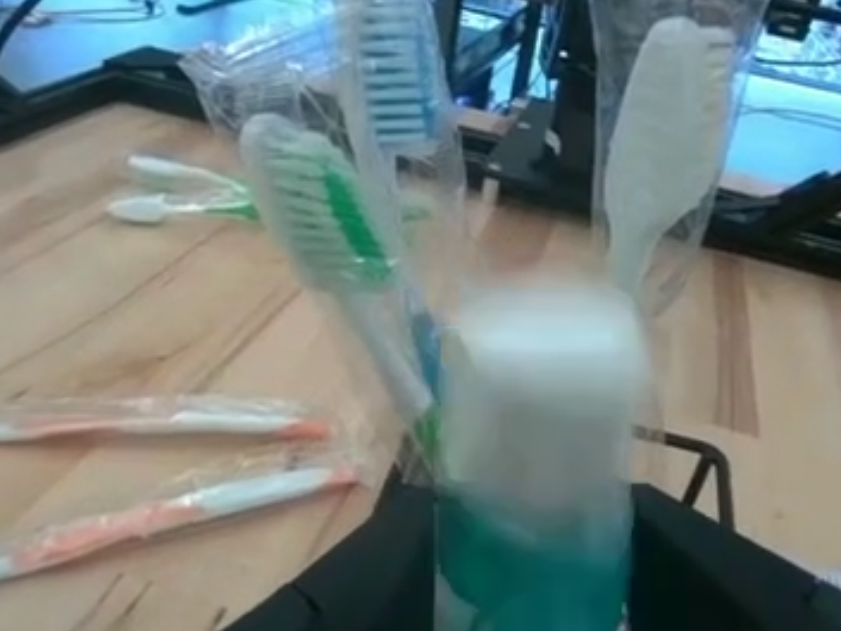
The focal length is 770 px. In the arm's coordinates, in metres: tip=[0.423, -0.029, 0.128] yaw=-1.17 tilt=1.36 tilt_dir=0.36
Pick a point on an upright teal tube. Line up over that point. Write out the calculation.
Upright teal tube: at (527, 570)
Going straight down, the gripper lands at: (535, 515)
Gap right in the image ≈ -0.003 m
Gap up in the image ≈ -0.014 m
Image right, in the arm's axes = (cos(yaw), sin(yaw)) = (cos(-1.17), sin(-1.17)) = (0.390, -0.921)
Image up, in the arm's axes = (-sin(yaw), cos(yaw)) = (0.921, 0.390)
Move = gap right × image right + gap up × image up = -0.003 × (0.390, -0.921) + (-0.014) × (0.921, 0.390) = (-0.014, -0.003) m
Goal = tip + move = (0.423, -0.029) + (-0.014, -0.003) = (0.409, -0.032) m
Length of the move = √((-0.014)² + (-0.003)²) = 0.014 m
Lined up already (within 0.02 m)? 0.014 < 0.02, so yes
